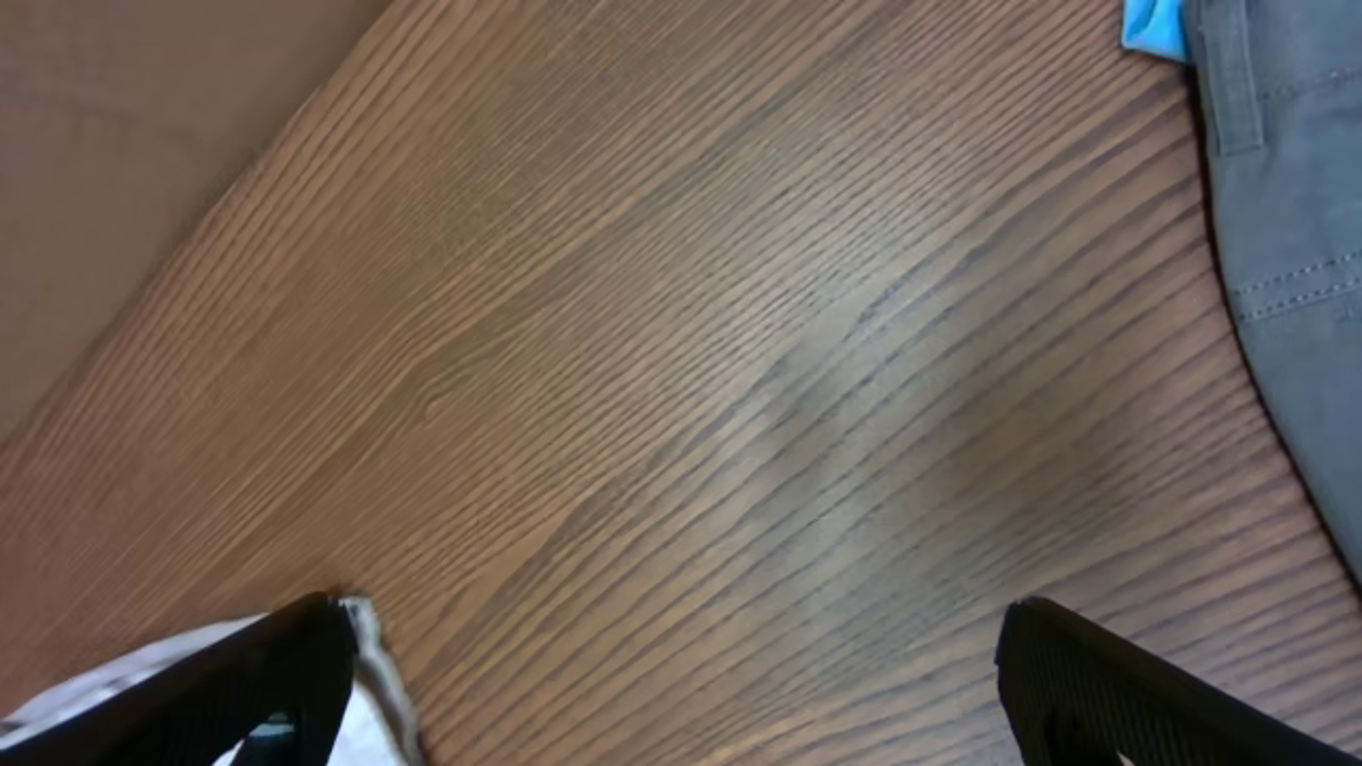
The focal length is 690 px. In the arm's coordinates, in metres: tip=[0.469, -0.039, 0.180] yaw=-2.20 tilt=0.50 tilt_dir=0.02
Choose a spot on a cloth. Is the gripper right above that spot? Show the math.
Cloth: pixel (1273, 45)
Going straight down, the gripper lands at: (824, 455)
Offset right in the image ≈ 0.135 m
Offset up in the image ≈ 0.134 m
Image right, in the arm's axes = (cos(yaw), sin(yaw)) = (cos(-2.20), sin(-2.20)) = (-0.589, -0.808)
Image up, in the arm's axes = (-sin(yaw), cos(yaw)) = (0.808, -0.589)
Move = offset right × image right + offset up × image up = 0.135 × (-0.589, -0.808) + 0.134 × (0.808, -0.589) = (0.029, -0.188) m
Goal = tip + move = (0.469, -0.039) + (0.029, -0.188) = (0.498, -0.227) m
Distance to move = √(0.029² + (-0.188)²) = 0.190 m
Lined up (within 0.02 m)? 0.190 ≥ 0.02, so no
